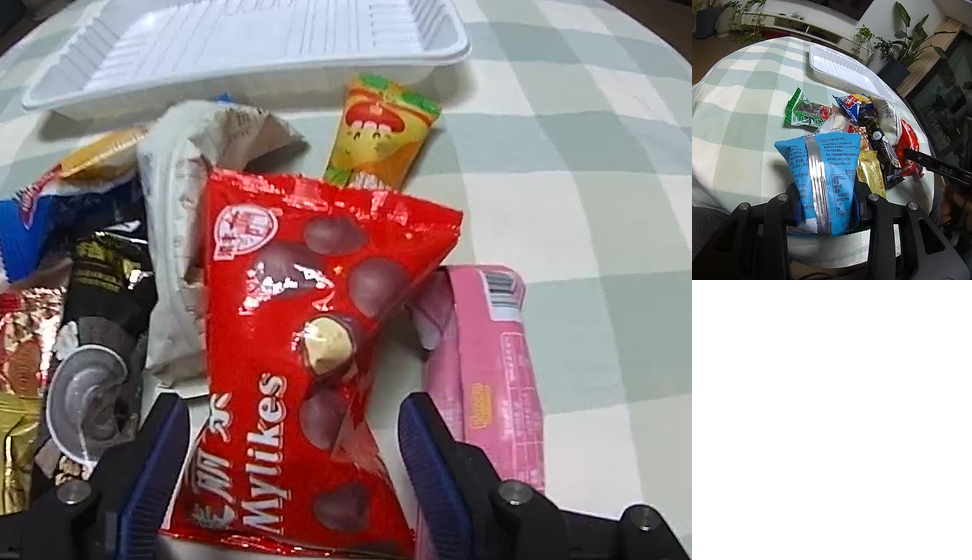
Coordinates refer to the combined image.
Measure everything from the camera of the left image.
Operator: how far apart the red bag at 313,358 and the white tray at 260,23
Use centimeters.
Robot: About 29.1 centimeters, straight-line.
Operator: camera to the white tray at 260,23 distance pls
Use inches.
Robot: About 11.9 inches from the camera.
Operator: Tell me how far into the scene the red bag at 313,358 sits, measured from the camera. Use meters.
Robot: Looks like 0.105 meters.
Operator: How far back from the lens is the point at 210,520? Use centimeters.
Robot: Looks like 11.5 centimeters.
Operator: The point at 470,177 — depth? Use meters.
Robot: Looks like 0.201 meters.
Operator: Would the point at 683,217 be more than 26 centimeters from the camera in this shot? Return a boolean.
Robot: False
